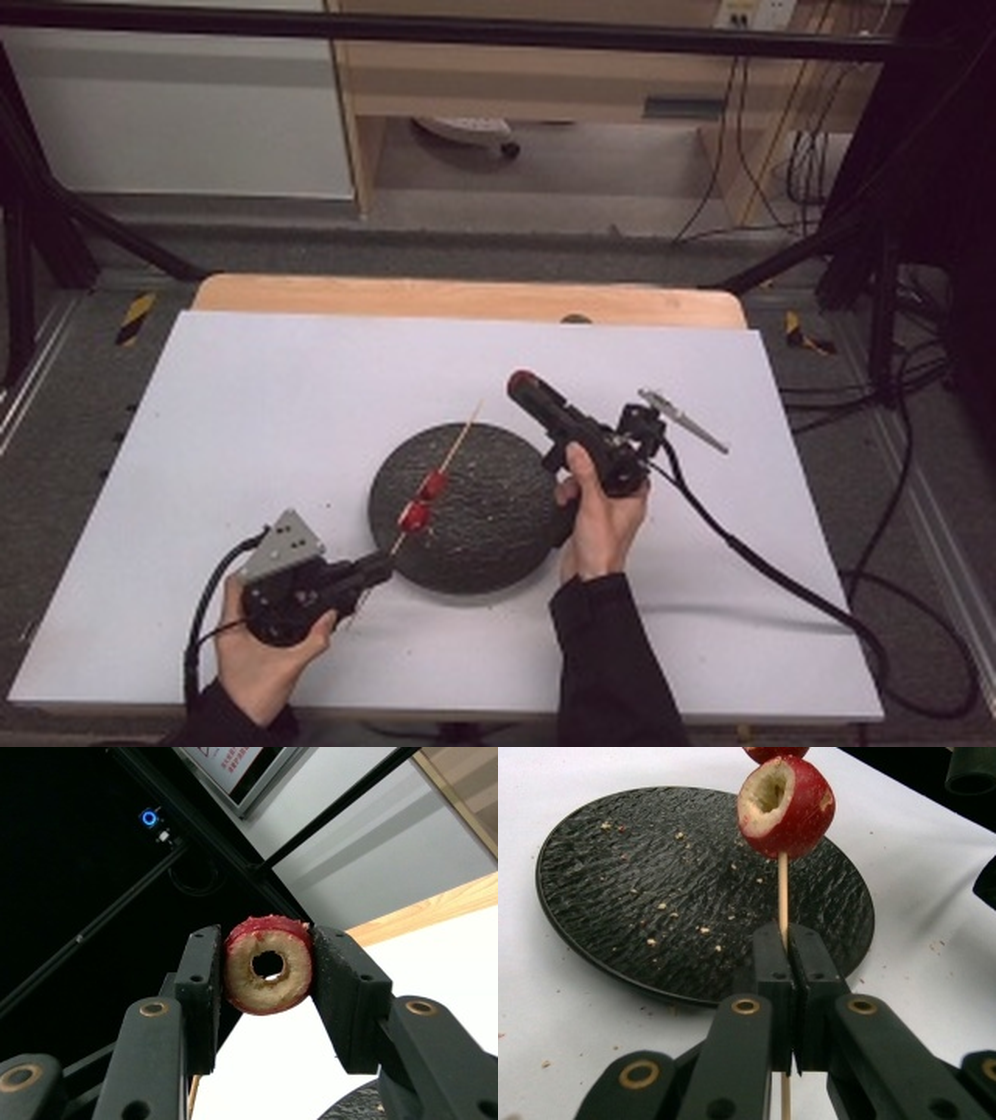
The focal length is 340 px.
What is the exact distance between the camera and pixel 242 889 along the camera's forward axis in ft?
5.073

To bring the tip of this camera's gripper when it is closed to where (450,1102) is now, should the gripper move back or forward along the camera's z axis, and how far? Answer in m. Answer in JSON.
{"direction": "back", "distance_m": 0.067}

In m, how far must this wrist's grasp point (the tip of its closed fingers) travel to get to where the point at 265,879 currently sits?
1.475

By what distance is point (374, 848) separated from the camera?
1.469 metres

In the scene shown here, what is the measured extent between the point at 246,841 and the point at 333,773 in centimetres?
44.5

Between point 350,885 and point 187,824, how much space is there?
2.661 ft

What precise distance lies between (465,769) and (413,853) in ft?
1.099

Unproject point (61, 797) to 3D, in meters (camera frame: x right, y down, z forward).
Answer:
(-0.733, -0.533, 1.292)

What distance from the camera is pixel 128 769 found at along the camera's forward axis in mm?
1372

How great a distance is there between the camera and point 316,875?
1.685 meters

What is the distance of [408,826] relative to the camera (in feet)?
4.426

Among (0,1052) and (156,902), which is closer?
(0,1052)

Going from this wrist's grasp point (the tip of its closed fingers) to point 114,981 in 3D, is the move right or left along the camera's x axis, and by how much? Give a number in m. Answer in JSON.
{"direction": "left", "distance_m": 0.512}

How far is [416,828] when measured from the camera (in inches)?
52.76

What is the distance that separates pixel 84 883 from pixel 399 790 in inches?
49.16

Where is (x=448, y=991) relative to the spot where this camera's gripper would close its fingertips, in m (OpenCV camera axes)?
(0.165, 0.043, 0.179)

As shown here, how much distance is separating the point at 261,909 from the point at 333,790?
0.576 m

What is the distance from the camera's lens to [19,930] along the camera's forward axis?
44.71 inches

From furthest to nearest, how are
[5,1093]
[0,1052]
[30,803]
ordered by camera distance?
[30,803]
[0,1052]
[5,1093]

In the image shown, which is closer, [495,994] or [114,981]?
[495,994]

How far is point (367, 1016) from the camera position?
0.072 metres

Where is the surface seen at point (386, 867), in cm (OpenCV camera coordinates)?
(60.1, -28.9, 149.1)

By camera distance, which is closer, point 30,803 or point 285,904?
point 30,803

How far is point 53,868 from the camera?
1230 millimetres

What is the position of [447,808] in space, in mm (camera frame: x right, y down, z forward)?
(727, -460, 1253)

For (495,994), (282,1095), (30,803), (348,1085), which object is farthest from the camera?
(30,803)

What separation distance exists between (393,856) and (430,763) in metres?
0.368
